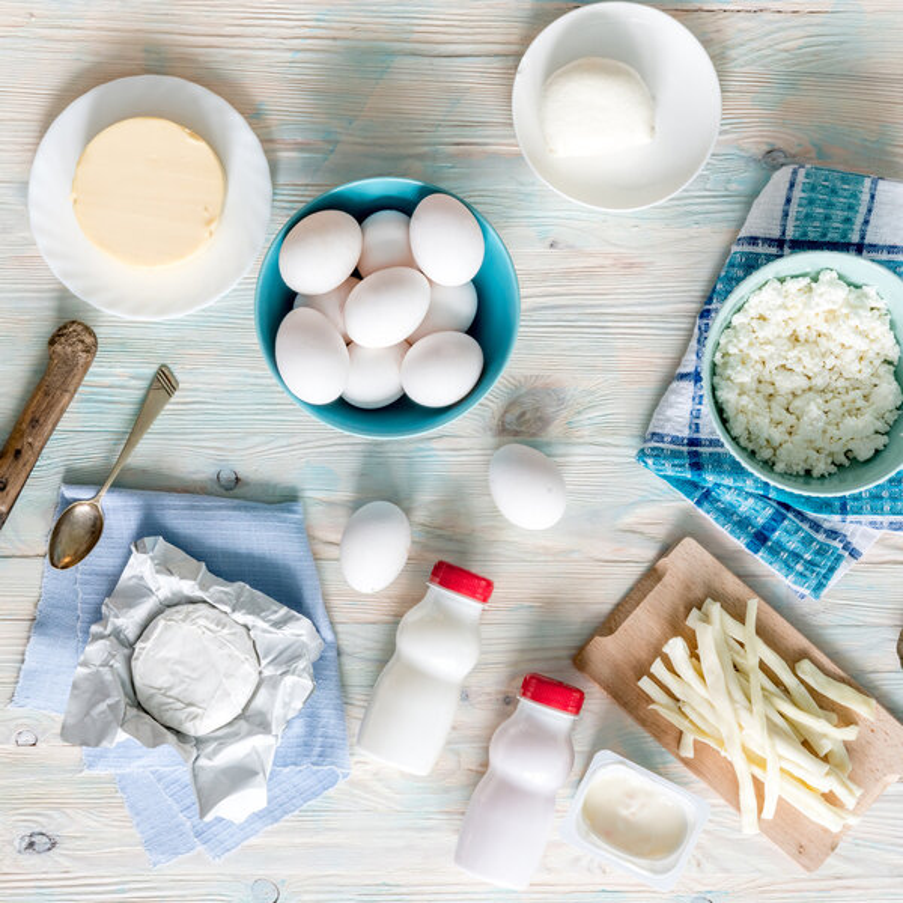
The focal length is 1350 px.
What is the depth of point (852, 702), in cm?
86.5
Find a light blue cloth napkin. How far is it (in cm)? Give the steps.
Location: (232, 559)
Endpoints: (154, 492), (238, 845)
Apparent span = √((238 − 154)² + (845 − 492)²) = 363 px
Actual span ≈ 23.7 cm
Depth = focal length × actual span / apparent span = 1350 × 23.7 / 363 = 88.1 cm
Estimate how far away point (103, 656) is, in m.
0.85
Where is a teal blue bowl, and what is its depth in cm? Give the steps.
Location: (483, 325)
Endpoints: (270, 250), (504, 361)
Apparent span = √((504 − 270)² + (361 − 250)²) = 259 px
Actual span ≈ 15.8 cm
Depth = focal length × actual span / apparent span = 1350 × 15.8 / 259 = 82.4 cm
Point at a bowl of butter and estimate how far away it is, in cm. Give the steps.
Location: (149, 196)
Endpoints: (71, 289), (224, 103)
Apparent span = √((224 − 71)² + (289 − 103)²) = 241 px
Actual span ≈ 15.0 cm
Depth = focal length × actual span / apparent span = 1350 × 15.0 / 241 = 84.0 cm
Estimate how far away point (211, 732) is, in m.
0.86
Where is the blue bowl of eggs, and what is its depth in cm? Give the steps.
Location: (387, 307)
Endpoints: (258, 322), (519, 292)
Apparent span = √((519 − 258)² + (322 − 292)²) = 263 px
Actual span ≈ 15.6 cm
Depth = focal length × actual span / apparent span = 1350 × 15.6 / 263 = 80.1 cm
